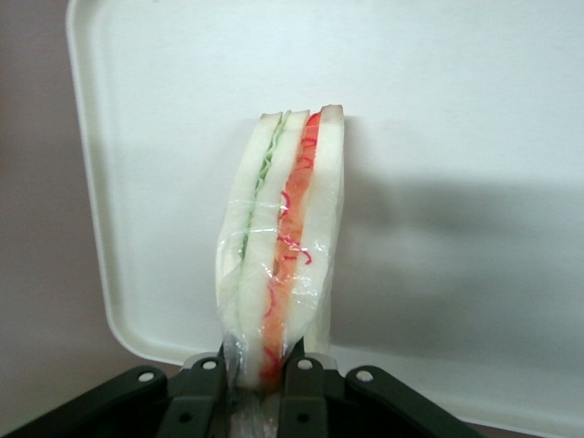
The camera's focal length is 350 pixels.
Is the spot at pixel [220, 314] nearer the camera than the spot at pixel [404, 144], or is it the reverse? spot at pixel [220, 314]
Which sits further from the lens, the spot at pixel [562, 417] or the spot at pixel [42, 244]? spot at pixel [42, 244]
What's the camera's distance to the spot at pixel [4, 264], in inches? 11.9
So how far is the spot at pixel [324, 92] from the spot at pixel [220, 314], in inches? 5.4
